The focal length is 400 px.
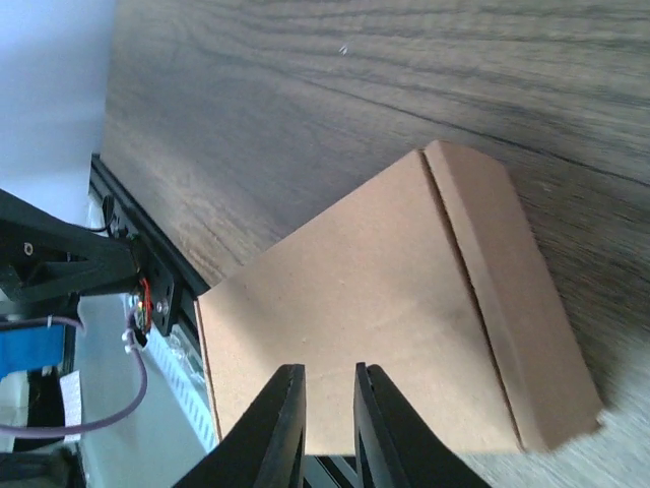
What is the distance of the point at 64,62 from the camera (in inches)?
22.47

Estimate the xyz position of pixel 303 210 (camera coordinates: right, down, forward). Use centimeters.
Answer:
(-1.2, -2.0, 24.7)

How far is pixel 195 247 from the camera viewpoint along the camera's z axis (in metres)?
0.363

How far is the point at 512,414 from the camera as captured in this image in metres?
0.102

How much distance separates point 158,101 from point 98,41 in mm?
269

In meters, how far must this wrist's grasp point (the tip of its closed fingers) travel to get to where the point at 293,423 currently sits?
0.024

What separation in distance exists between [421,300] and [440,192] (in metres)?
0.033

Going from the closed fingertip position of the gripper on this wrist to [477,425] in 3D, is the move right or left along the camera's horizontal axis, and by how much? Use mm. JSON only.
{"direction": "right", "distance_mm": 41}

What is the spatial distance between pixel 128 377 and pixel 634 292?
0.554m

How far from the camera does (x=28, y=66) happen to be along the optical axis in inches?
21.65

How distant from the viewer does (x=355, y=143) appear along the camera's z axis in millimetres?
213

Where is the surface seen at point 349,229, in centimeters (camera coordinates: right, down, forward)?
(1.0, -0.5, 14.6)

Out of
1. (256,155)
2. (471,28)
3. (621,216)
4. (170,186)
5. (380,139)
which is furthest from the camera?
(170,186)

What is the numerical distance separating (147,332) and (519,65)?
1.369ft

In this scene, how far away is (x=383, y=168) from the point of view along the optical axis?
199mm

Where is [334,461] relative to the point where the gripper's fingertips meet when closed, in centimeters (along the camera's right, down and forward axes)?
(0.5, 9.2, 13.5)

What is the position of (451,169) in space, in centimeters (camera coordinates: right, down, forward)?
(3.8, -2.2, 11.8)

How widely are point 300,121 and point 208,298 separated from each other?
0.399 ft

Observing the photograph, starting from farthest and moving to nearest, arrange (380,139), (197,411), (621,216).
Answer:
(197,411) → (380,139) → (621,216)

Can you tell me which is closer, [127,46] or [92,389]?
[127,46]

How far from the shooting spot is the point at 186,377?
1.233 feet

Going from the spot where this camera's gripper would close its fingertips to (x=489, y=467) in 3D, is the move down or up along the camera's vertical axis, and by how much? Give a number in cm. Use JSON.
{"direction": "down", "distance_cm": 5.8}

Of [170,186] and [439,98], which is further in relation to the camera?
[170,186]

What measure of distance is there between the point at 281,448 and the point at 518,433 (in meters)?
0.072

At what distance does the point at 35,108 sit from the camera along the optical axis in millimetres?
575

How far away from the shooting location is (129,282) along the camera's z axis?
416 mm

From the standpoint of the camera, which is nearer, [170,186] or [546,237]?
[546,237]
